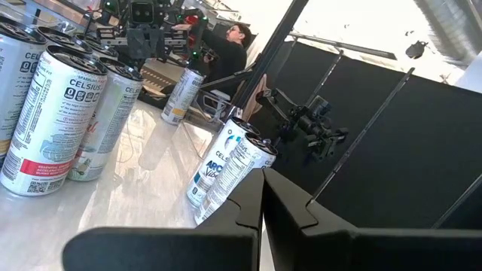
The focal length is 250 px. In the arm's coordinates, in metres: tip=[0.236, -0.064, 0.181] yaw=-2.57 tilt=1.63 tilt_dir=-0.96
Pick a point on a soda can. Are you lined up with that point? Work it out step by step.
Soda can: pixel (22, 42)
Going straight down, the gripper lands: below the image
Gap right in the image ~ -0.217 m
Gap up in the image ~ 0.131 m
Image right, in the arm's axes = (cos(yaw), sin(yaw)) = (cos(-2.57), sin(-2.57)) = (-0.841, -0.541)
Image up, in the arm's axes = (-sin(yaw), cos(yaw)) = (0.541, -0.841)
Move = gap right * image right + gap up * image up = -0.217 * (-0.841, -0.541) + 0.131 * (0.541, -0.841) = (0.253, 0.007) m
Goal = tip + move = (0.236, -0.064) + (0.253, 0.007) = (0.489, -0.057) m
Distance to move = sqrt(0.253**2 + 0.007**2) = 0.253 m
Lined up (within 0.02 m)? 0.253 >= 0.02, so no
